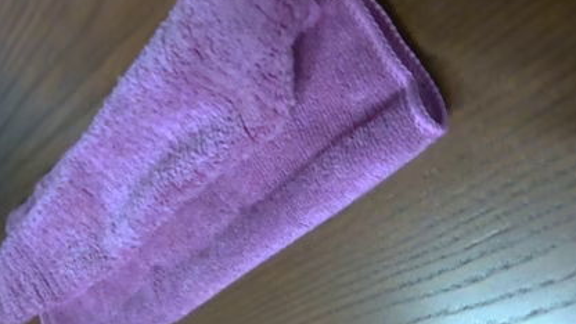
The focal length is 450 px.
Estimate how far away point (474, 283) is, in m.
0.17
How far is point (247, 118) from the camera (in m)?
0.17
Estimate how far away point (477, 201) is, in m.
0.16
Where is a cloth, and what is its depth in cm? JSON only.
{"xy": [273, 105], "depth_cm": 16.9}
